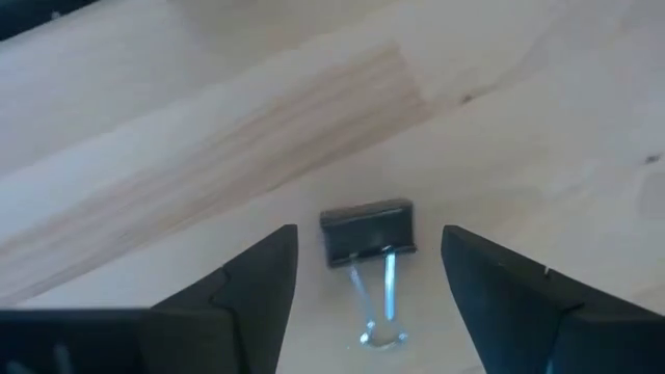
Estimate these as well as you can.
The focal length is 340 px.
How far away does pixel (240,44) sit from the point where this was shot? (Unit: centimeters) Maybe 13.3 cm.
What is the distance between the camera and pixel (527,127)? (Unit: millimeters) Somewhere near 132 mm.
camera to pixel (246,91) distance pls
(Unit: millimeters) Pixel (246,91) sits about 132 mm away.
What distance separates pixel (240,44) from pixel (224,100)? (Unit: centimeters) Close to 2.3 cm.
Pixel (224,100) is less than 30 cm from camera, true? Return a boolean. true
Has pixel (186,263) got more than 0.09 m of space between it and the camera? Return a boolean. true
